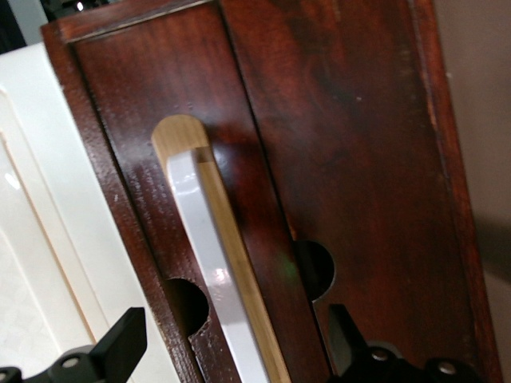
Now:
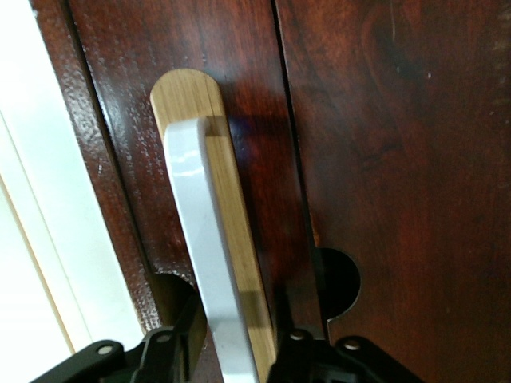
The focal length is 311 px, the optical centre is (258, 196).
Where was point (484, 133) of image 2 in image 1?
[408, 136]
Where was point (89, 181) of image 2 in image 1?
[108, 209]
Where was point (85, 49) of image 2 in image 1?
[99, 109]
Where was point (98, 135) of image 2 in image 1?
[113, 171]
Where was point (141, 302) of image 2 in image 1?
[157, 306]
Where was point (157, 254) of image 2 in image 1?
[167, 262]
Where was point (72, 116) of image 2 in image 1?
[91, 159]
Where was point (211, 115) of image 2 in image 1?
[200, 146]
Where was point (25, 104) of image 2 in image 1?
[54, 154]
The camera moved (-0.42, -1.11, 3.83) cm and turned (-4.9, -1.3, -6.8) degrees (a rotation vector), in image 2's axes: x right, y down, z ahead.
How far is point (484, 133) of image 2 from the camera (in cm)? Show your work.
Match in image 1: (408, 136)
Lens distortion: small
Corrected for the turn = (408, 136) rotated by (4.9, 1.3, 6.8) degrees = (427, 126)
Shift in x = 427 - 484 = -57 px
Pixels from centre = 427 - 258 = 169 px
Depth = (focal length * move right - pixels from centre * move ahead) / shift = (311 * (-0.42) - 169 * 3.83) / (-57) = (-130.62 - 647.27) / (-57) = -777.89 / (-57) = 13.6 cm
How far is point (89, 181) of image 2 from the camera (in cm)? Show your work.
Match in image 1: (108, 209)
Lens distortion: small
Corrected for the turn = (108, 209) rotated by (4.9, 1.3, 6.8) degrees = (117, 165)
Shift in x = 117 - 89 = 28 px
Pixels from centre = 117 - 258 = -141 px
Depth = (focal length * move right - pixels from centre * move ahead) / shift = (311 * (-0.42) - (-141) * 3.83) / 28 = (-130.62 - (-540.03)) / 28 = 409.41 / 28 = 14.6 cm
